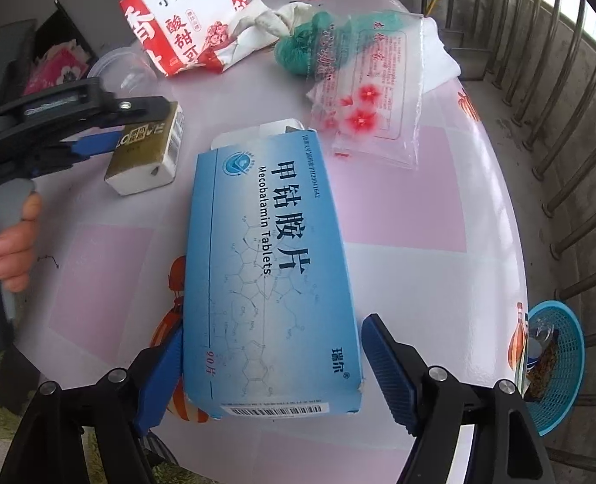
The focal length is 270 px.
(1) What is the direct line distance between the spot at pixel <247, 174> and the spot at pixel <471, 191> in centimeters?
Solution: About 13.6 cm.
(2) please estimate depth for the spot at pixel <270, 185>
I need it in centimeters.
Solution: 12.4 cm.
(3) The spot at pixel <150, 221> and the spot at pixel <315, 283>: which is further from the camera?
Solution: I'd go with the spot at pixel <150, 221>.
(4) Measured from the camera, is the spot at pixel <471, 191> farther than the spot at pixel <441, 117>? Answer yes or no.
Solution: No.
